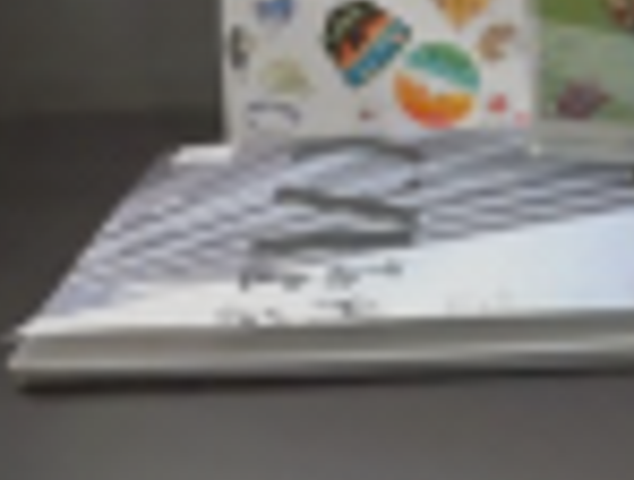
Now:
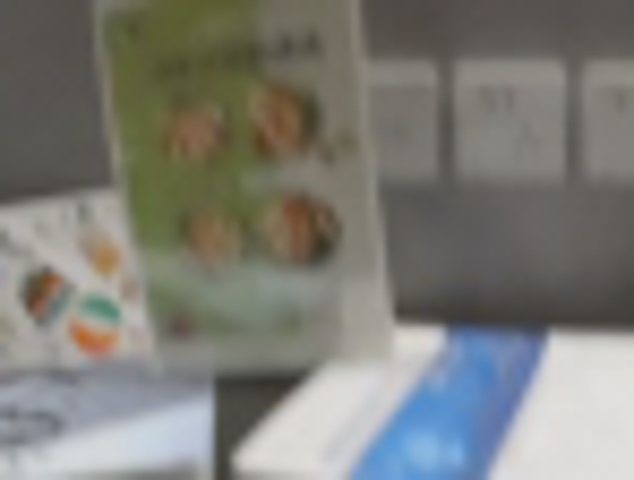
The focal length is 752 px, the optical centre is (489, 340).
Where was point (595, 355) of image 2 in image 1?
out of view
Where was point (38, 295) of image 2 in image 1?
[350, 41]
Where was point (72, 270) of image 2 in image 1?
[407, 11]
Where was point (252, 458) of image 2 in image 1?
out of view
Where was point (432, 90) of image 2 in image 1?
out of view
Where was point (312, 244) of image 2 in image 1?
out of view
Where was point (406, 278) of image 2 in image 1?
out of view
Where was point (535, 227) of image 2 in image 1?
out of view
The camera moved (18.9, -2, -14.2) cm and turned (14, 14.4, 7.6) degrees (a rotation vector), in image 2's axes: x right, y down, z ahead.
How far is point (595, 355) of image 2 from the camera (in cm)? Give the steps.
In image 1: out of view, so can't triangulate
Depth by eye ≈ 56.8 cm
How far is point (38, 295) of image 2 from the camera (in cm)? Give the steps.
In image 1: (350, 41)
Lens distortion: too large to triangulate
Depth by eye ≈ 59.3 cm
